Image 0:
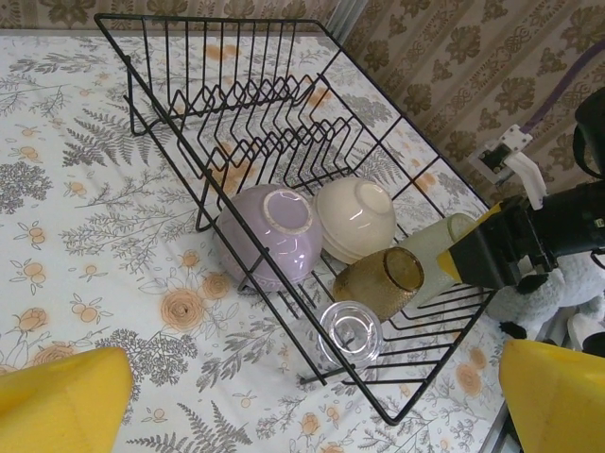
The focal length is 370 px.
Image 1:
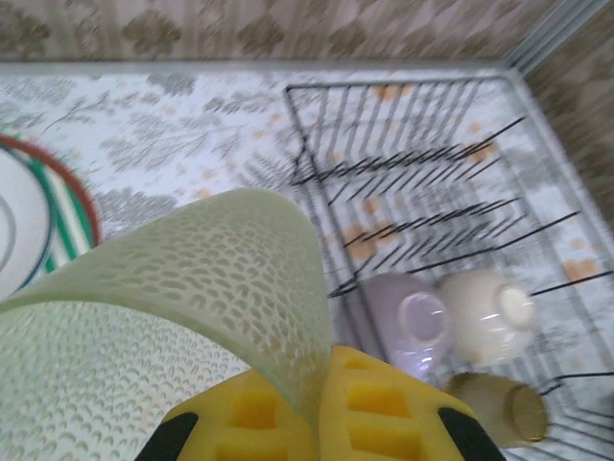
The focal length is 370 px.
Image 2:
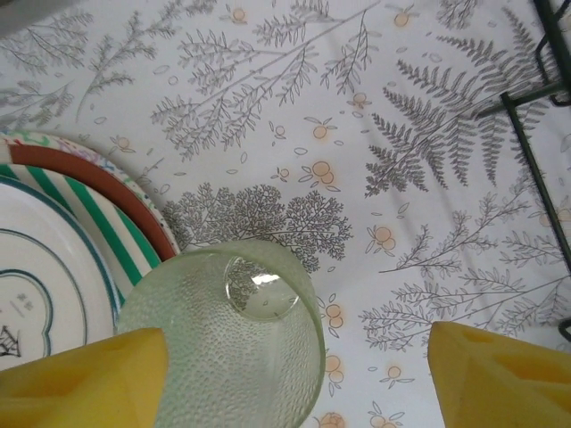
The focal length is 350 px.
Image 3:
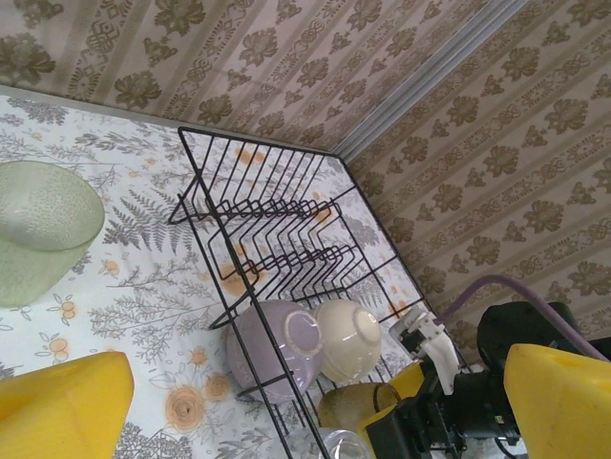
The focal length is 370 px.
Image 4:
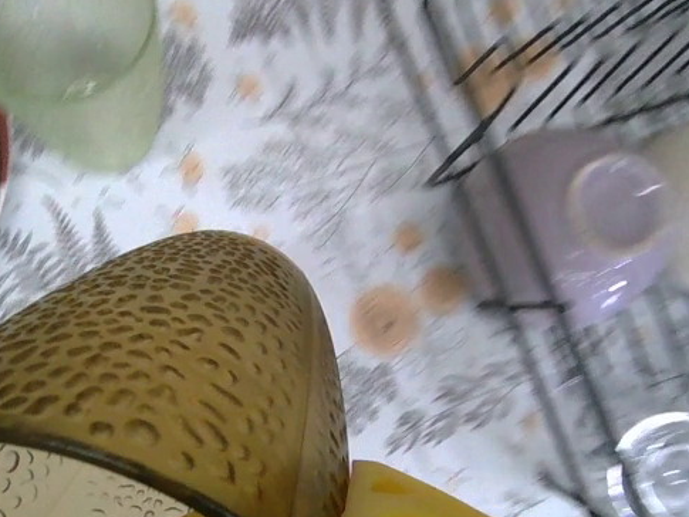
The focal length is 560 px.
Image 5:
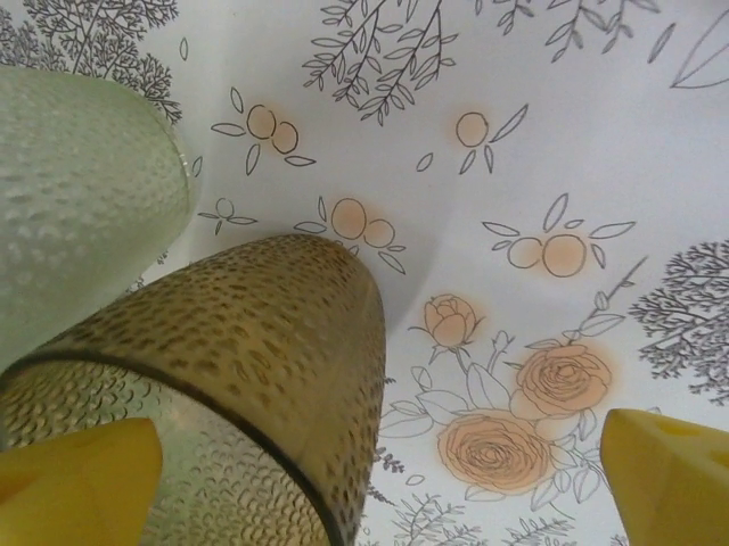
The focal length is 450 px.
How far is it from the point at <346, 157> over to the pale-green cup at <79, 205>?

6.6 centimetres.

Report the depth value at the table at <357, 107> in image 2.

22.9 centimetres.

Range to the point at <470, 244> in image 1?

52.9 centimetres.

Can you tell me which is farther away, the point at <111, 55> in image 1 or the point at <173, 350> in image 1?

The point at <111, 55> in image 1.

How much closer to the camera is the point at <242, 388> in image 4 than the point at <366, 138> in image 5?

4.7 centimetres.

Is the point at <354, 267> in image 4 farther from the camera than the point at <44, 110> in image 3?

Nope.

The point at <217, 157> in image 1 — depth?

44.9 centimetres.

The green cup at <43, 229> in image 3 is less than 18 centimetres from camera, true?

Nope.

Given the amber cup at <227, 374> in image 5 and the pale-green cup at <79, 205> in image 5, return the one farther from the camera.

The pale-green cup.

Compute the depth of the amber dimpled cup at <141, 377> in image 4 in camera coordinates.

6.5 centimetres.

